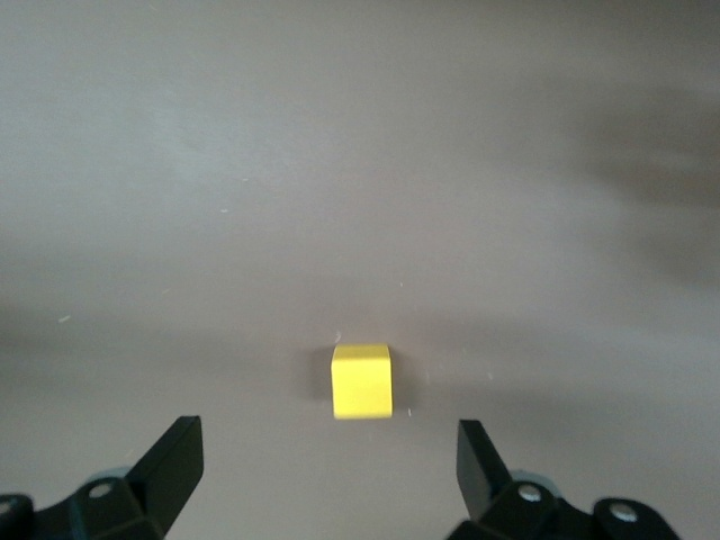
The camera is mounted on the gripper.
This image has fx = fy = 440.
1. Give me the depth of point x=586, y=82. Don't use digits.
three hundred eighty-two millimetres
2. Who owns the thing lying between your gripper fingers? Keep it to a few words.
Can't tell from the photo
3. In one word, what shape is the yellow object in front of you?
Cube
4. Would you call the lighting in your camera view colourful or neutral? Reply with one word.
Neutral
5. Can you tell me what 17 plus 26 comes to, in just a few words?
It comes to 43
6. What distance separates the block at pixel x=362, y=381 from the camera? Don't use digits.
three hundred sixty-nine millimetres
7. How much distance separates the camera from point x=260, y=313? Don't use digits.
four hundred fourteen millimetres
